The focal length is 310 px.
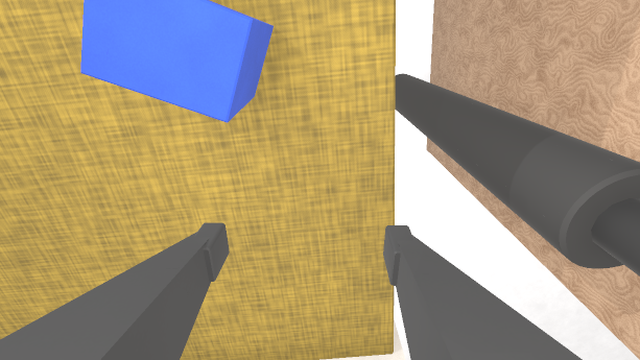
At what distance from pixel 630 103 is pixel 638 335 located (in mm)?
232

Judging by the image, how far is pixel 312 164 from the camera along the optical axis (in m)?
0.229

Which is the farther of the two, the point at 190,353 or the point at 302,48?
the point at 190,353

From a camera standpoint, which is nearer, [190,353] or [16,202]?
[16,202]

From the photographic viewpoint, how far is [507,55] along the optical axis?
47.5 centimetres

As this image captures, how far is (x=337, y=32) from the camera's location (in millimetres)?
192

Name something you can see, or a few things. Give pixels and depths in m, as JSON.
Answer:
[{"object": "block", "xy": [174, 48], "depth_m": 0.128}]

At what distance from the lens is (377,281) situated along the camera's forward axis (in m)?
0.278

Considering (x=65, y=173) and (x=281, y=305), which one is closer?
(x=65, y=173)

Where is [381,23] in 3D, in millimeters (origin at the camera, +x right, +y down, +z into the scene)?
(39, -98, 191)

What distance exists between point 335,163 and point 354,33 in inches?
3.48

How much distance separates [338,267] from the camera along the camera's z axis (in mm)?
271

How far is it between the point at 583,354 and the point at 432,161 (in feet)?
3.825

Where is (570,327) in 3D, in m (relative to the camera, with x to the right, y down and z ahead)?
(0.998, 0.586, 1.220)

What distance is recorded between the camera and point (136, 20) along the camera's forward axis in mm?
123

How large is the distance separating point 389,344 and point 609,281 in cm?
25.3

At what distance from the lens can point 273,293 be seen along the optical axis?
0.927 feet

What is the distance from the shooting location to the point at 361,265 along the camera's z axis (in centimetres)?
27.1
